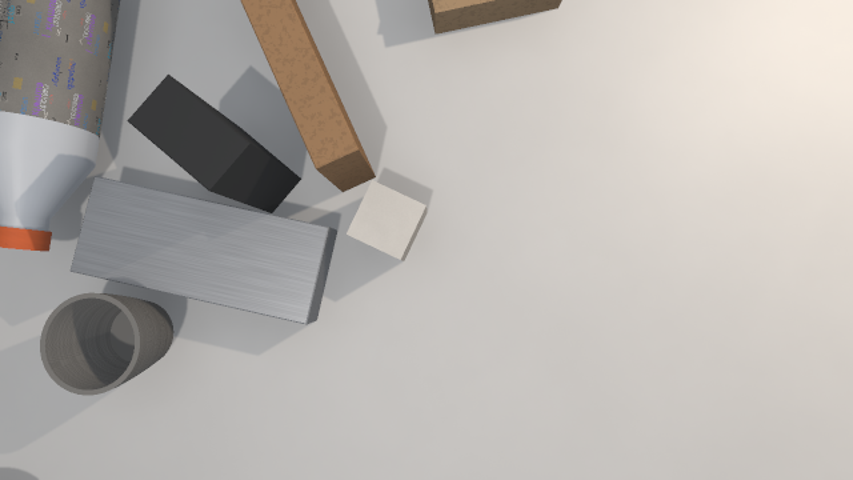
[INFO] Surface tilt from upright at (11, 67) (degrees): 82 degrees
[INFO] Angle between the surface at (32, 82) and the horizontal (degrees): 28 degrees
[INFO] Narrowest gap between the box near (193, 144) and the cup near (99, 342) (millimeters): 92 mm
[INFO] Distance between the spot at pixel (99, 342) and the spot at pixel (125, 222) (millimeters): 86 mm
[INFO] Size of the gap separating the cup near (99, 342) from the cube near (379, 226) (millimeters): 135 mm
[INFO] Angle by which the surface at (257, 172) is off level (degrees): 90 degrees
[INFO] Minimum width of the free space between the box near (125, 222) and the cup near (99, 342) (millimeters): 7 mm
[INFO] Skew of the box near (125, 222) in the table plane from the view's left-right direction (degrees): 12 degrees
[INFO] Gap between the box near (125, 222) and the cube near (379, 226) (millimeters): 13 mm
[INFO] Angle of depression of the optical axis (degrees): 86 degrees
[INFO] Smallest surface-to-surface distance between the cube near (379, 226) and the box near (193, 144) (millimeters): 53 mm
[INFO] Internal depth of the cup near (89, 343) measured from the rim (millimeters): 51 mm
